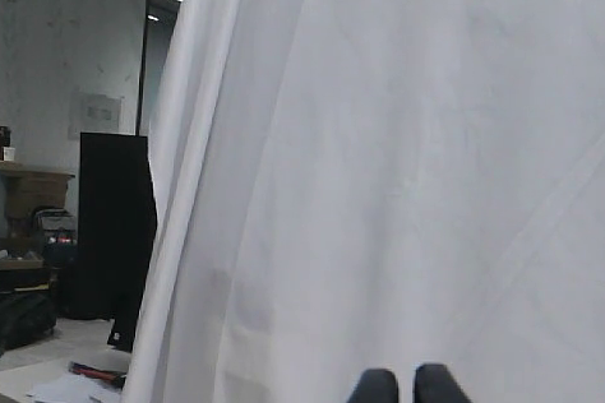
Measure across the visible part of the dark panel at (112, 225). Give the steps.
Physical size ~ 37.3 cm
Edges: (99, 317), (125, 135)
Size in the image = sqrt((125 - 99)**2 + (317 - 135)**2) = 184 px
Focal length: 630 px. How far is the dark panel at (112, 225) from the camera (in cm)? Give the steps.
Depth = focal length * physical size / size in the image = 630 * 37.3 / 184 = 127.7 cm
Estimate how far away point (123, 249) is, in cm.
127.8
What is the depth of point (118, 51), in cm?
484.4
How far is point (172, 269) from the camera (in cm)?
91.9
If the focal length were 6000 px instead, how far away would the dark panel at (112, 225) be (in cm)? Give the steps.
Depth = focal length * physical size / size in the image = 6000 * 37.3 / 184 = 1216.3 cm
